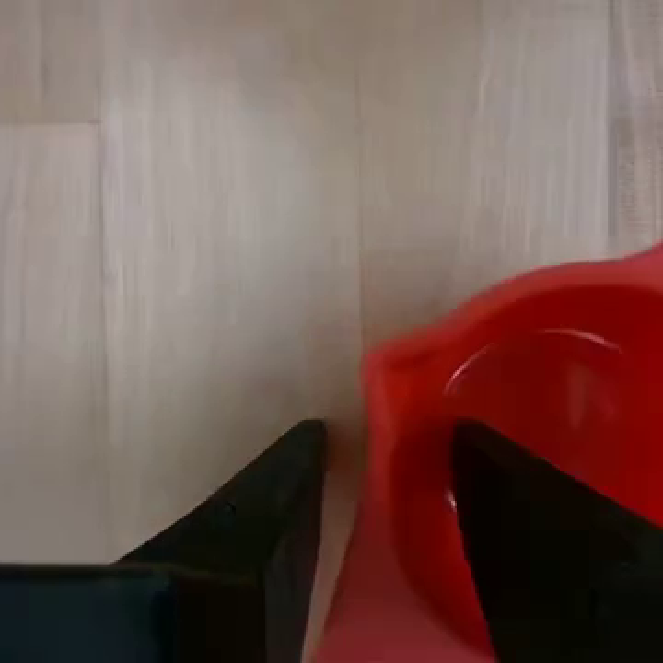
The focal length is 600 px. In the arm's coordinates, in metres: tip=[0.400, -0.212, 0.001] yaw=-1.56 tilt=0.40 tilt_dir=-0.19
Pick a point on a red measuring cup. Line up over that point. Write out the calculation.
Red measuring cup: pixel (621, 406)
Going straight down, the gripper lands at: (384, 442)
Offset right in the picture: about 0.045 m
Offset up in the picture: about 0.007 m
Picture right, in the arm's axes = (cos(yaw), sin(yaw)) = (cos(-1.56), sin(-1.56)) = (0.011, -1.000)
Picture up, in the arm's axes = (-sin(yaw), cos(yaw)) = (1.000, 0.011)
Move = offset right * picture right + offset up * picture up = 0.045 * (0.011, -1.000) + 0.007 * (1.000, 0.011) = (0.007, -0.045) m
Target = tip + move = (0.400, -0.212) + (0.007, -0.045) = (0.407, -0.257) m
Distance to move = sqrt(0.007^2 + (-0.045)^2) = 0.046 m
Lined up before moving (within 0.02 m)? 0.046 >= 0.02, so no
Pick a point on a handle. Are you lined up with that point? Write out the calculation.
Handle: pixel (369, 599)
Going straight down, the gripper lands at: (384, 442)
Offset right in the picture: about -0.003 m
Offset up in the picture: about -0.029 m
Picture right, in the arm's axes = (cos(yaw), sin(yaw)) = (cos(-1.56), sin(-1.56)) = (0.011, -1.000)
Picture up, in the arm's axes = (-sin(yaw), cos(yaw)) = (1.000, 0.011)
Move = offset right * picture right + offset up * picture up = -0.003 * (0.011, -1.000) + (-0.029) * (1.000, 0.011) = (-0.029, 0.003) m
Target = tip + move = (0.400, -0.212) + (-0.029, 0.003) = (0.371, -0.209) m
Distance to move = sqrt((-0.029)^2 + 0.003^2) = 0.029 m
Lined up (within 0.02 m)? 0.029 >= 0.02, so no
